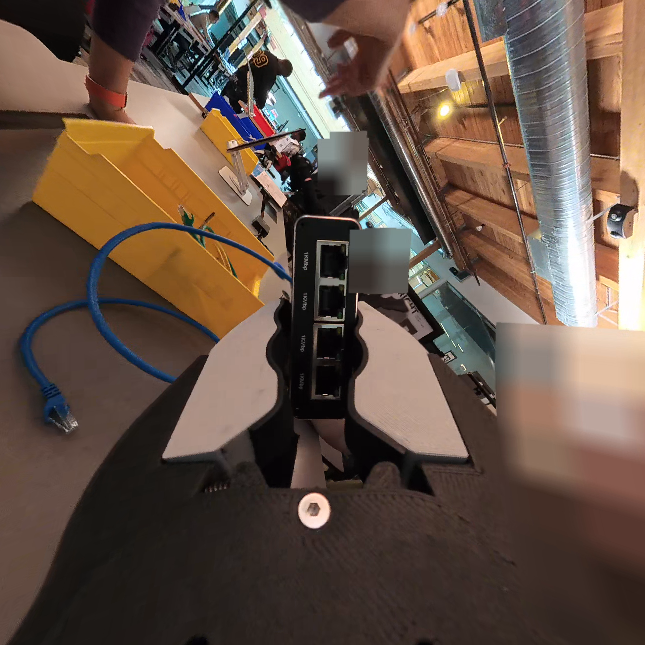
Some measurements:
The range from the camera to the yellow bin seen at [122, 195] is 0.3 metres.
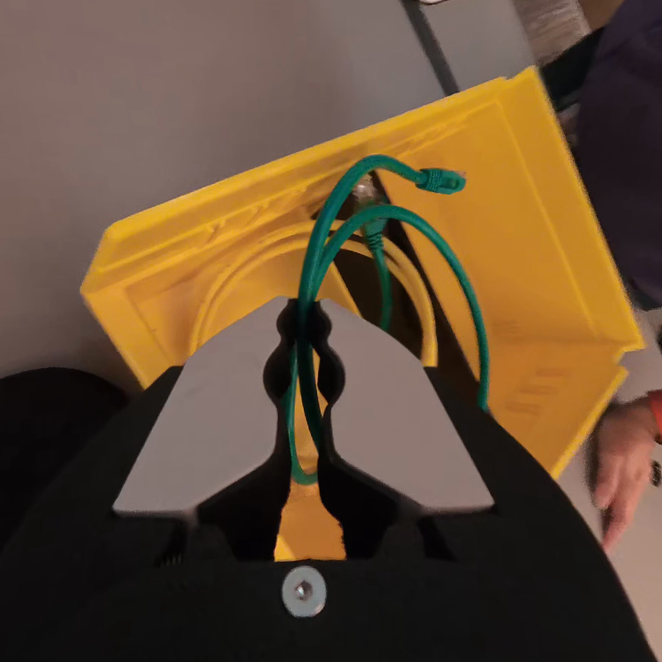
The range from the camera to the yellow bin seen at [545, 263] is 0.3 metres.
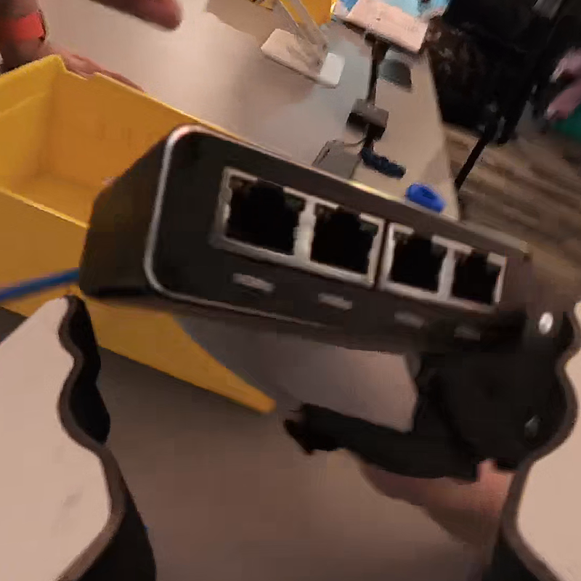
The range from the camera to the black switch seen at [309, 245] is 0.1 metres.
